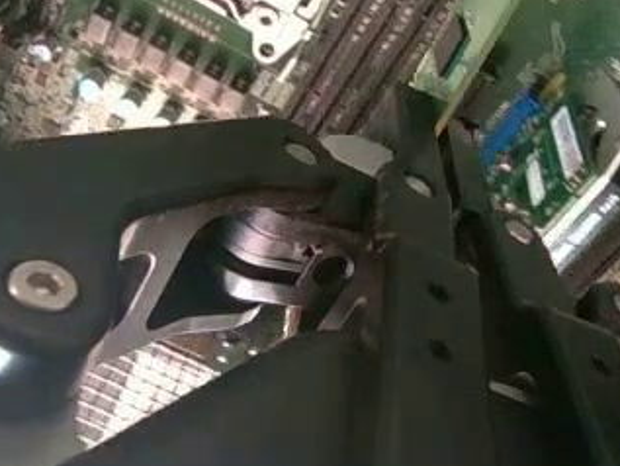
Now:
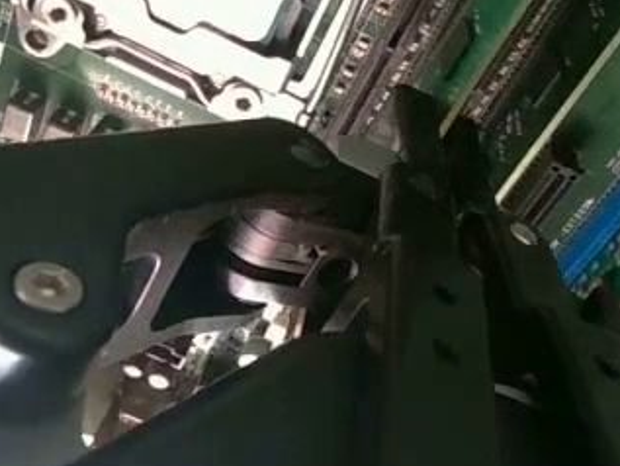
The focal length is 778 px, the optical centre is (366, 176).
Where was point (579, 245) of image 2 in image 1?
[497, 134]
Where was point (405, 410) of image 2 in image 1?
on the gripper
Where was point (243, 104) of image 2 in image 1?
[265, 21]
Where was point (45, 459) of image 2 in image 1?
on the gripper
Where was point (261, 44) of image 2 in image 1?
out of view
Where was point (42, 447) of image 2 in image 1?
on the gripper
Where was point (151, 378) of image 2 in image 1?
hidden
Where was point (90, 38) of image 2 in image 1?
out of view
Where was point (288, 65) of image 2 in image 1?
out of view
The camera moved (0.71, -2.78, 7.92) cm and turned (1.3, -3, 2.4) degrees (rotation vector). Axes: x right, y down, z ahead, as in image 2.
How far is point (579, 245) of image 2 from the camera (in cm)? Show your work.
In image 1: (497, 134)
Lens distortion: small
With the camera's turn undone = (497, 134) rotated by (-1.3, 3, -2.4) degrees = (538, 145)
Disparity in y = 145 - 245 = -100 px
Pixels from centre = 145 - 176 = -31 px
Depth = (focal length · move down - pixels from centre · move ahead) / disparity = (778 · (-2.78) - (-31) · 7.92) / (-100) = (-2162.84 - (-245.52)) / (-100) = -1917.32 / (-100) = 19.2 cm
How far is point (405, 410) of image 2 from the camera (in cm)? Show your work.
In image 1: it moves with the camera, so can't triangulate
Depth by eye ≈ 7.5 cm
